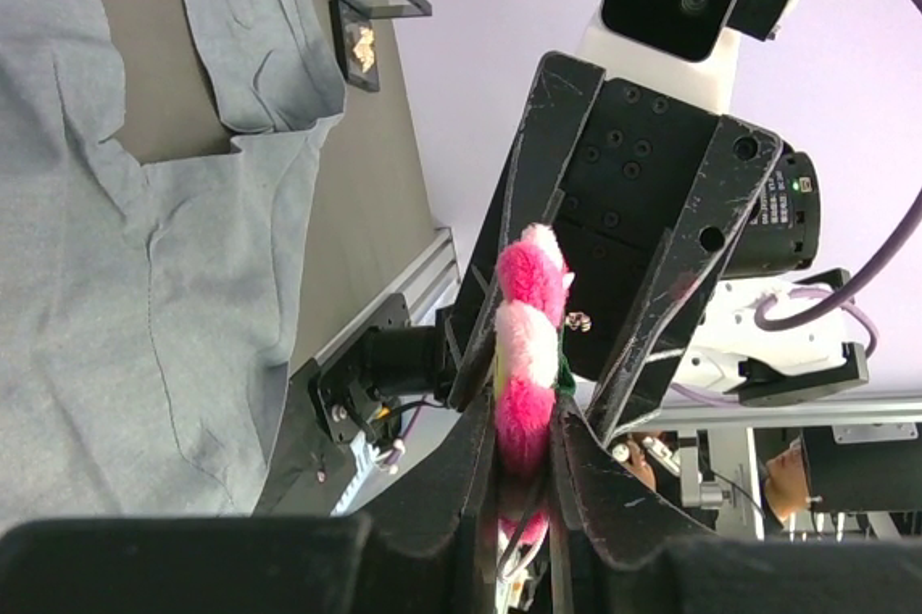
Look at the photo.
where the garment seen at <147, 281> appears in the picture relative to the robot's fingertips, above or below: above
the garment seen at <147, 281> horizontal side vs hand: left
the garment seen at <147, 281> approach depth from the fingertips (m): 0.146
